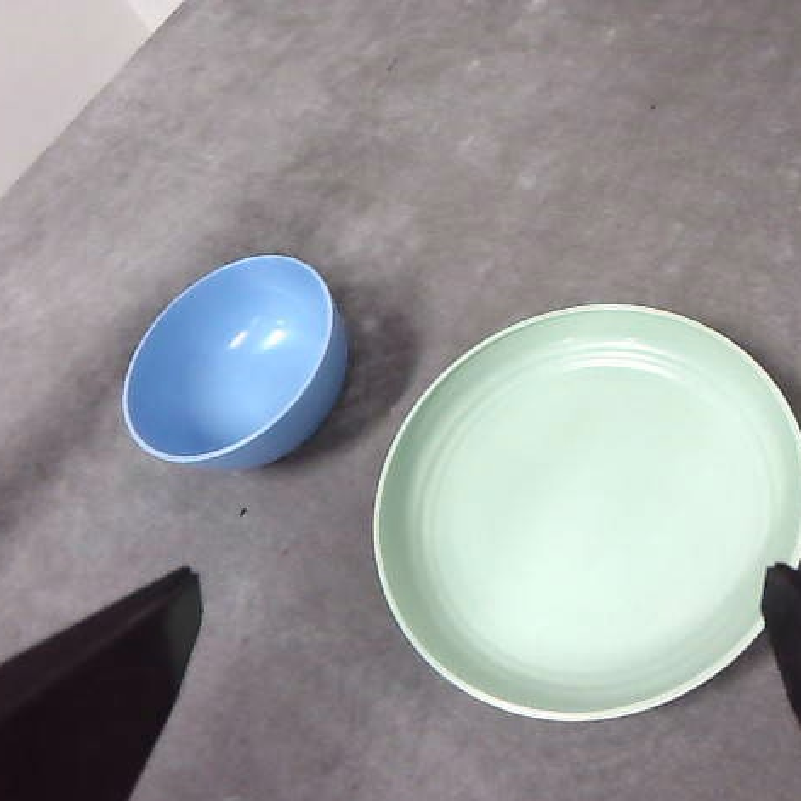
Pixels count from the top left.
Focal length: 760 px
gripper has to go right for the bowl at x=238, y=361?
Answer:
nope
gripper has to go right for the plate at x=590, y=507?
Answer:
yep
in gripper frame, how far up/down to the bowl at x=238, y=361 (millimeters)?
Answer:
Move the gripper 79 mm down.
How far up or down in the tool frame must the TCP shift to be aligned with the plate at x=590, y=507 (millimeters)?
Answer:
Go 106 mm down.
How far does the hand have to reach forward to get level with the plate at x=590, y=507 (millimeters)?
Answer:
Estimated 220 mm.
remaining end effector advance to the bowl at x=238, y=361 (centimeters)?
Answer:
Looks like 36.5 cm.
